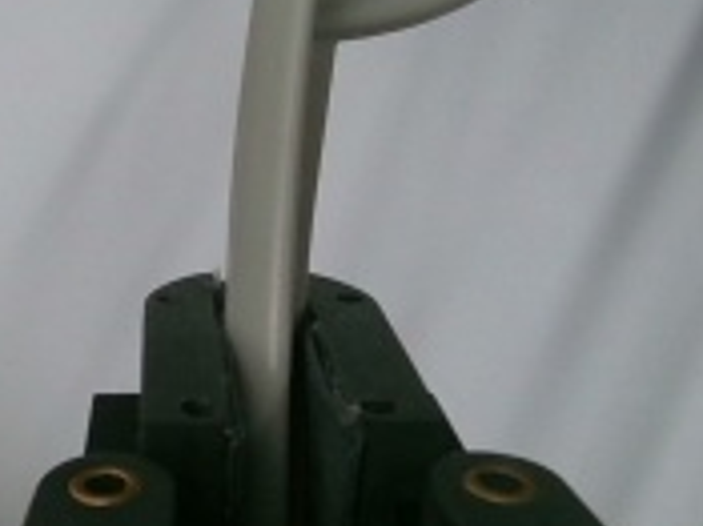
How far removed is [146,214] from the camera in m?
0.329

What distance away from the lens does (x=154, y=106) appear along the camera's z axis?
1.142 feet

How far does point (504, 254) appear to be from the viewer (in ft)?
0.978

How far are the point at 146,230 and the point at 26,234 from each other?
0.053m

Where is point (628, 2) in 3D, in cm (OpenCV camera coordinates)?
(9.1, -8.9, 32.7)

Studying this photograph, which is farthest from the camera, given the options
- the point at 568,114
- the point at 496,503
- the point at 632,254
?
the point at 568,114

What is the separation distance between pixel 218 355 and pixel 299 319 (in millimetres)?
11

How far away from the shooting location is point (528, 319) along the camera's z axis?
288 mm

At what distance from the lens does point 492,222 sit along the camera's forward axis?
0.994 feet

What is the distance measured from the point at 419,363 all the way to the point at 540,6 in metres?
0.139

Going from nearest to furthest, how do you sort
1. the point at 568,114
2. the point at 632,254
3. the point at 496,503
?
the point at 496,503 → the point at 632,254 → the point at 568,114

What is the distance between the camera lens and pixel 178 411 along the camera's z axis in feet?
0.255

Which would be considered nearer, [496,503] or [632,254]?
[496,503]

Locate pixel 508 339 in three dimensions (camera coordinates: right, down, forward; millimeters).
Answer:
(46, 24, 287)

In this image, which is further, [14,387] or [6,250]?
[6,250]

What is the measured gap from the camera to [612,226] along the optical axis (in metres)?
0.296

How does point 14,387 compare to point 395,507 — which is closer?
point 395,507

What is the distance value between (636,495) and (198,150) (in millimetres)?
190

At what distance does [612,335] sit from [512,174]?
63 millimetres

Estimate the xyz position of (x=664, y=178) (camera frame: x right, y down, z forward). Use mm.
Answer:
(95, -26, 299)

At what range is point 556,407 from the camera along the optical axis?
0.906 feet

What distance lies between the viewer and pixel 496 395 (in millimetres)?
280

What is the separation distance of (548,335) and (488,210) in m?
0.047
